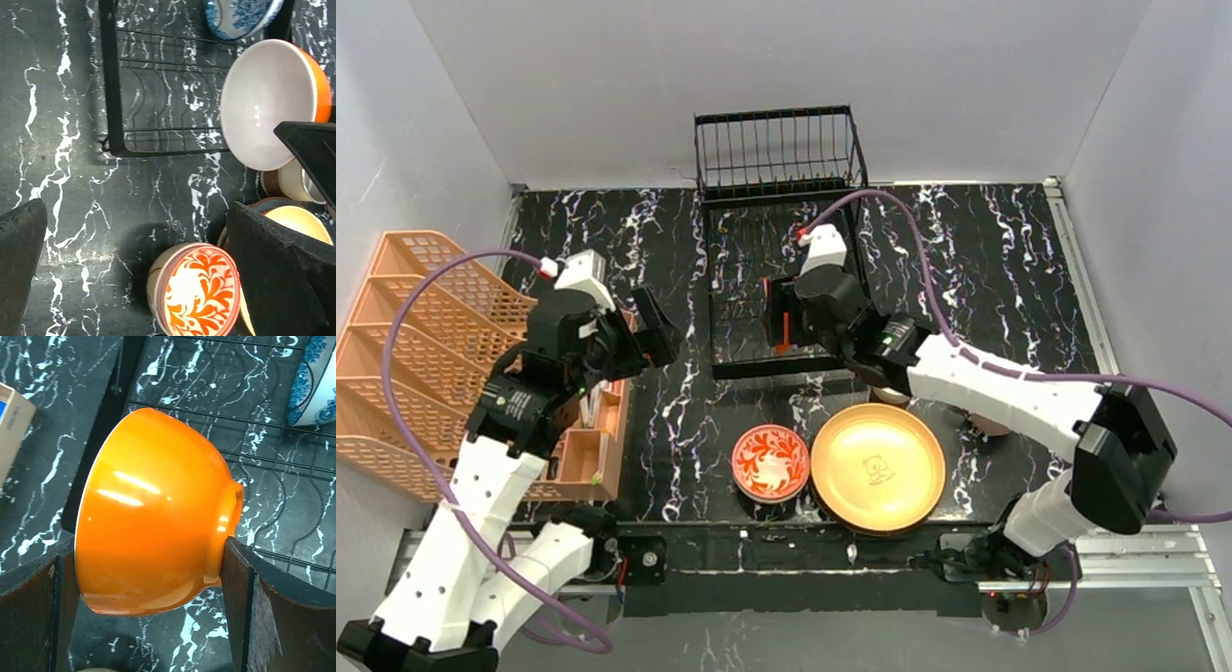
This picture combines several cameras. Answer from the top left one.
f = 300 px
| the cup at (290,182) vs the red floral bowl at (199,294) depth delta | 0.059 m |
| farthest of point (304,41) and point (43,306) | point (304,41) |
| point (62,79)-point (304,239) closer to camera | point (304,239) |
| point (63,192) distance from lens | 0.349 m |
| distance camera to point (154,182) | 0.410 m |
